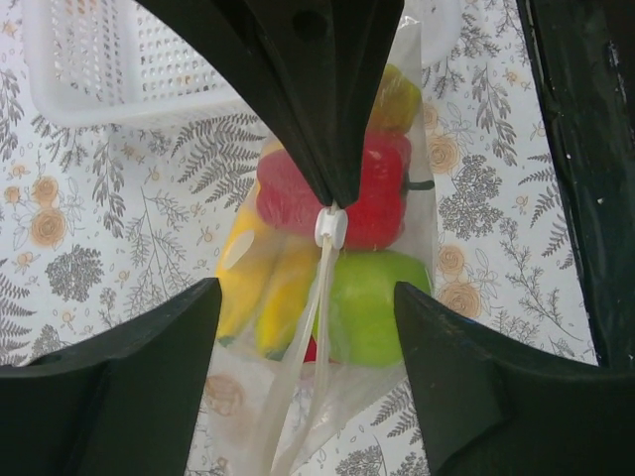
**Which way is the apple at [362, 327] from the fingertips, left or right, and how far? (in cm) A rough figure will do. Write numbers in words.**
right: three centimetres

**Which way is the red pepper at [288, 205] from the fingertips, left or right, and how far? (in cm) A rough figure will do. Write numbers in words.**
left: one centimetre

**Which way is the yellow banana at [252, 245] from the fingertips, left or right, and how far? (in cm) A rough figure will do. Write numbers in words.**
left: three centimetres

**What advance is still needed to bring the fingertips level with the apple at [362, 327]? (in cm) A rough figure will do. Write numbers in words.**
two centimetres

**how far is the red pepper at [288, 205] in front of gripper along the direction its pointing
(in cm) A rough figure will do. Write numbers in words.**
seven centimetres

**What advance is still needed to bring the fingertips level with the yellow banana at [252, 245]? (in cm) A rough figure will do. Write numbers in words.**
seven centimetres

